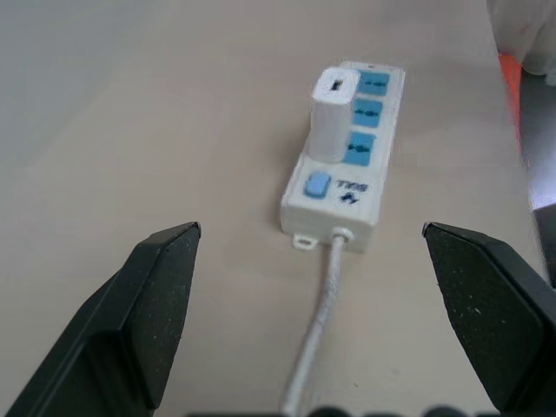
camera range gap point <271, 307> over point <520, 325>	12 cm
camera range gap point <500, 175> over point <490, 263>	17 cm
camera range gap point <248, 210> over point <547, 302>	17 cm
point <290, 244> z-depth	21 cm
